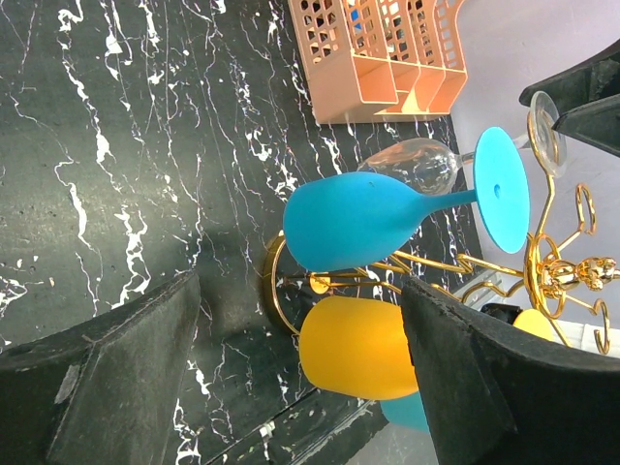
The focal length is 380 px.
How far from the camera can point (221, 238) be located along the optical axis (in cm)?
43.7

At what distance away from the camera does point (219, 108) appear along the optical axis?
45.3cm

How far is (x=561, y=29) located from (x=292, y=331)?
0.716 meters

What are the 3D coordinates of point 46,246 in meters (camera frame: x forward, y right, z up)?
(0.327, -0.224, -0.010)

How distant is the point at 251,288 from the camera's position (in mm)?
456

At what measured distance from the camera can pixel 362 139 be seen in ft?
2.035

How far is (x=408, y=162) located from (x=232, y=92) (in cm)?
23.9

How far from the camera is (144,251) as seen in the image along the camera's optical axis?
381mm

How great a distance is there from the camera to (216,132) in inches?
17.62

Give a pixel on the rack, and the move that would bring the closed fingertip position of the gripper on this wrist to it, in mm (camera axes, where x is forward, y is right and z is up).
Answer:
[567,271], offset (124, 194, -8)

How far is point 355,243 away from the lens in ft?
0.917

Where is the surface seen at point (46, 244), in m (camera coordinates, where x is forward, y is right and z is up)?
(0.328, -0.224, -0.008)

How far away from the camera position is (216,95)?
1.486 ft

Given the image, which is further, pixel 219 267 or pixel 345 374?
pixel 219 267

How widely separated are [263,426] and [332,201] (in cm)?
30.9

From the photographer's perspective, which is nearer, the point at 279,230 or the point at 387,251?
the point at 387,251

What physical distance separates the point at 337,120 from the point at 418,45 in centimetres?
24.1

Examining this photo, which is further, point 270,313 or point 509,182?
point 270,313
